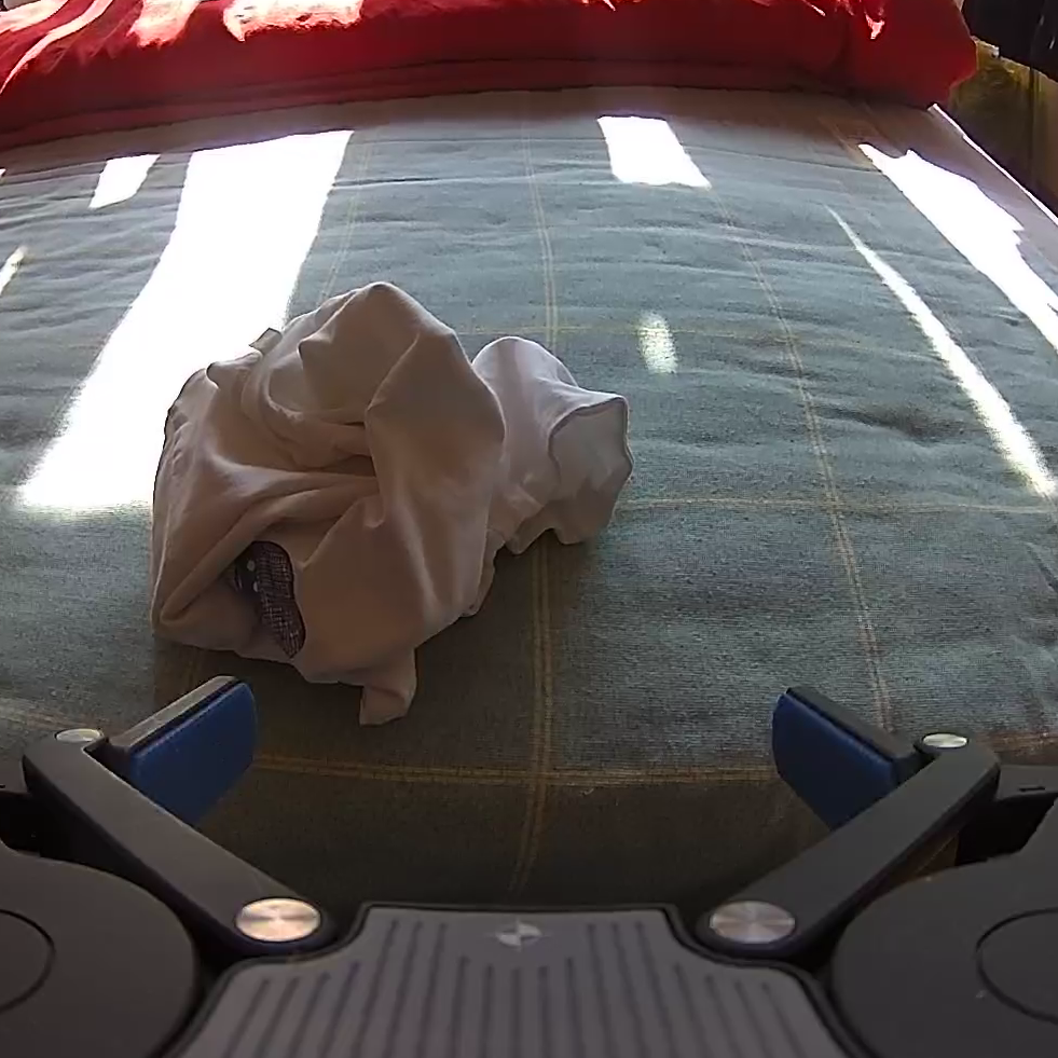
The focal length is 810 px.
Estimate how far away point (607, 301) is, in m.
0.544
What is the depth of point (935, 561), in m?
0.394
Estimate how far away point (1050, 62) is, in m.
1.548
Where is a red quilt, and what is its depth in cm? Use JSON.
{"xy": [384, 32], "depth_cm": 83.1}
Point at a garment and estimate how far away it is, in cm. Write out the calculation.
Location: (373, 485)
Endpoints: (299, 672), (449, 327)
Size in pixels = √((449 − 299)² + (672 − 327)²) = 376 px
Physical size ≈ 14.7 cm
Depth = focal length × physical size / size in pixels = 810 × 14.7 / 376 = 31.7 cm
